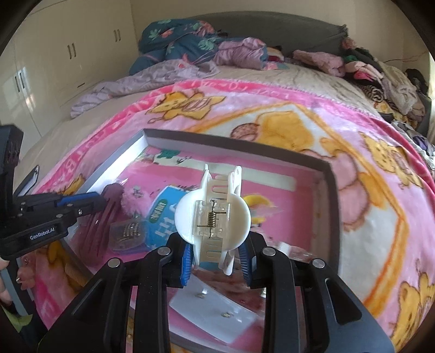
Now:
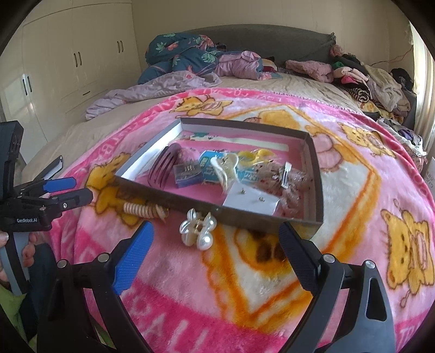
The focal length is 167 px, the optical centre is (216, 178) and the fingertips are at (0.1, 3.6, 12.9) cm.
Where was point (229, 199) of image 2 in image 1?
[178, 301]
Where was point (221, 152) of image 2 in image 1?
[188, 191]
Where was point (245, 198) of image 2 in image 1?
[201, 306]
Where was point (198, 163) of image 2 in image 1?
[148, 216]
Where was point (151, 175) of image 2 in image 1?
[86, 235]
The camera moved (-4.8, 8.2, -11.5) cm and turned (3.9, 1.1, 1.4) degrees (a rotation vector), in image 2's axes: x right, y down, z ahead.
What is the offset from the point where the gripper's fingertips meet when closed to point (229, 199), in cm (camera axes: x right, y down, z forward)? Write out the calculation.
In image 1: (178, 301)
Lens distortion: too large to triangulate
Depth ≈ 21.4 cm
Right of the camera = (x - centre x) · depth / focal length = (229 - 216) · 21.4 / 167 = 1.7 cm
Down from the camera = (y - centre y) · depth / focal length = (199 - 178) · 21.4 / 167 = 2.7 cm
From the fingertips = (right, down, depth) - fingertips = (1.7, 2.7, 21.4) - (0.1, 3.6, 12.9) = (1.6, -0.9, 8.5) cm
Would the fingertips close on that exact spot? no
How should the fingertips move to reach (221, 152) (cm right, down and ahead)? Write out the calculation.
In image 1: (188, 191)
Lens distortion: small
With the camera's turn undone = (188, 191) rotated by (-3.9, -1.1, -1.4) degrees = (185, 203)
Disparity in y = 203 - 152 = 51 px
Pixels from centre = 203 - 178 = 25 px
Depth = (focal length · move down - pixels from centre · move ahead) / disparity = (167 · 8.2 - 25 · (-11.5)) / 51 = (1369.4 - (-287.5)) / 51 = 1656.9 / 51 = 32.5 cm
Right of the camera = (x - centre x) · depth / focal length = (221 - 216) · 32.5 / 167 = 1.0 cm
Down from the camera = (y - centre y) · depth / focal length = (152 - 178) · 32.5 / 167 = -5.1 cm
From the fingertips = (right, down, depth) - fingertips = (1.0, -5.1, 32.5) - (0.1, 3.6, 12.9) = (0.9, -8.7, 19.6) cm
Would the fingertips close on that exact spot? no
